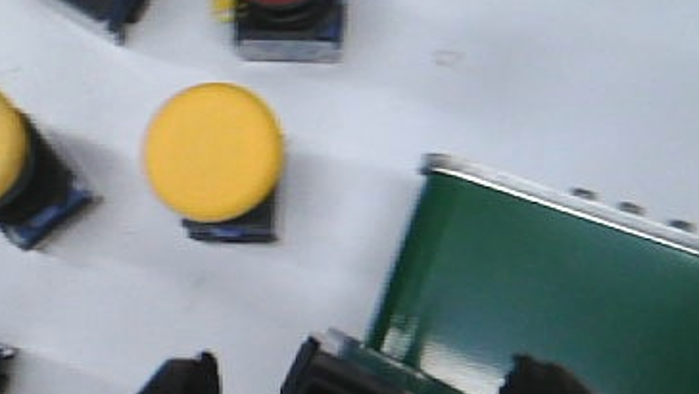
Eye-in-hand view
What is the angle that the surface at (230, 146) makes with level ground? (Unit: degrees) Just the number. 1
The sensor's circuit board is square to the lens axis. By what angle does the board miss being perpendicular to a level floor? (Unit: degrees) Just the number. 82
